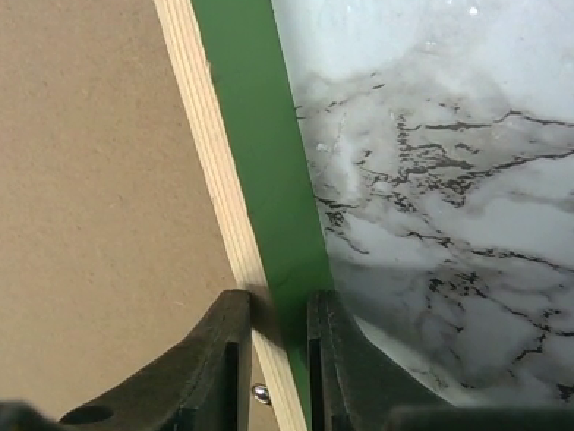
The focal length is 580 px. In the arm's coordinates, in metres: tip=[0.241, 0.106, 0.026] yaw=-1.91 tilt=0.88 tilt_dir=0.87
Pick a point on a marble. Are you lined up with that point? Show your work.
Marble: pixel (527, 56)
Where the gripper would land if it went straight down: (321, 280)
Offset right in the image ≈ 0.046 m
Offset up in the image ≈ 0.071 m
Image right, in the arm's axes = (cos(yaw), sin(yaw)) = (cos(-1.91), sin(-1.91)) = (-0.333, -0.943)
Image up, in the arm's axes = (-sin(yaw), cos(yaw)) = (0.943, -0.333)
Move = offset right * image right + offset up * image up = 0.046 * (-0.333, -0.943) + 0.071 * (0.943, -0.333) = (0.052, -0.067) m
New position = tip + move = (0.241, 0.106) + (0.052, -0.067) = (0.293, 0.039) m
Length of the move = sqrt(0.052^2 + (-0.067)^2) = 0.085 m
Lined up (within 0.02 m)? 0.085 >= 0.02, so no
